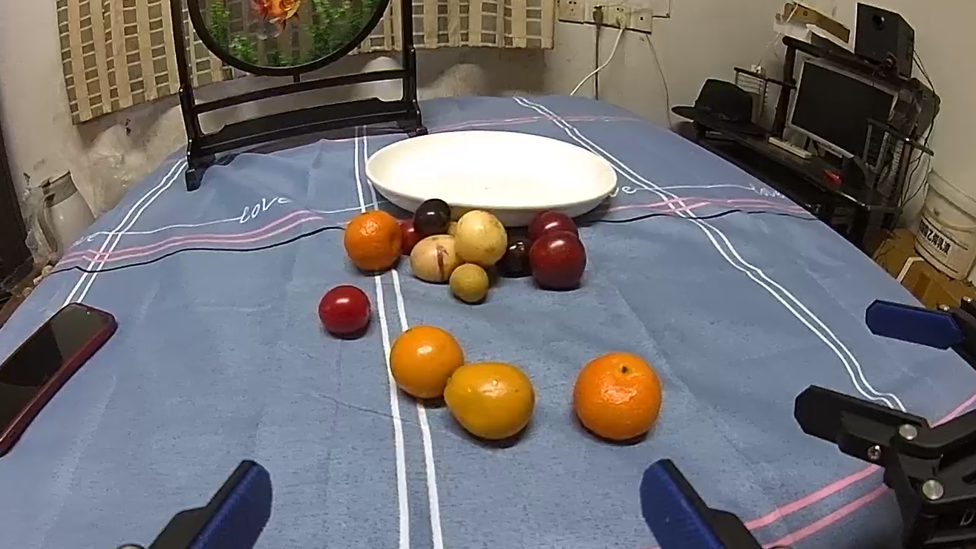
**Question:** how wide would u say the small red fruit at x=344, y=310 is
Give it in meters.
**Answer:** About 0.033 m.

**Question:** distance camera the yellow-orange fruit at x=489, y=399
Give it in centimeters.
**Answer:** About 20.2 cm.

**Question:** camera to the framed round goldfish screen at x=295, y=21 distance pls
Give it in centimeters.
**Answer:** About 51.1 cm.

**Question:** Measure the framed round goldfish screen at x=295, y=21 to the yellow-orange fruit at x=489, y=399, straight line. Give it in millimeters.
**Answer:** About 616 mm.

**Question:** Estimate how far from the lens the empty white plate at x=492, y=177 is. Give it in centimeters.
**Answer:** About 48.1 cm.

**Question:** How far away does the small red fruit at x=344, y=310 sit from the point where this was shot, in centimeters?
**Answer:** About 27.3 cm.

